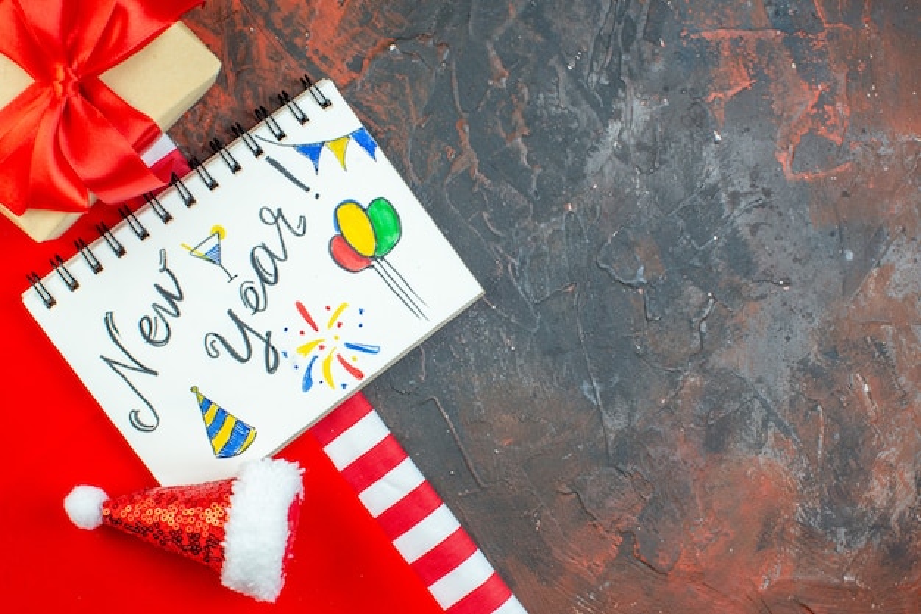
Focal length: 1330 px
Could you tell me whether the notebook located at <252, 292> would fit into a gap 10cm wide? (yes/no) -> No
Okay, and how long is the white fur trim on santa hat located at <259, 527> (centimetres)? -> 7.0cm
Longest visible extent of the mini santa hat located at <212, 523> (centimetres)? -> 12.0cm
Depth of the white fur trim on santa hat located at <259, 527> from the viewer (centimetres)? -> 68.5cm
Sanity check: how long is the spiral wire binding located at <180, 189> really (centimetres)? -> 19.4cm
